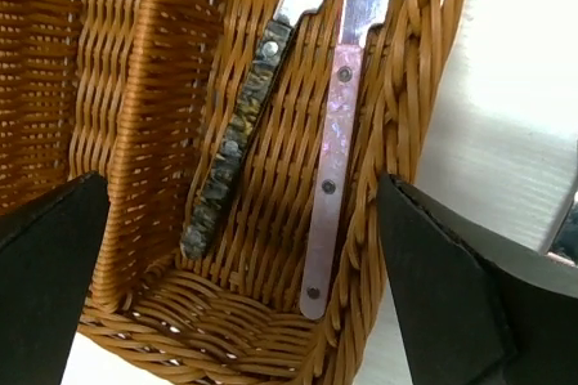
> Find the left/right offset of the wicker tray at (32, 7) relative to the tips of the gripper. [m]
0.103 meters to the left
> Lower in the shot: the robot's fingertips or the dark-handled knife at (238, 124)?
The robot's fingertips
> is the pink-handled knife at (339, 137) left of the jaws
Nope
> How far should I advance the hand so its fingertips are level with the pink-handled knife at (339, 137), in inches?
1.8 inches
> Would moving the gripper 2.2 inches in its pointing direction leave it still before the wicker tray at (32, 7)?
Yep
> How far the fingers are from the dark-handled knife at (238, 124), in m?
0.074 meters
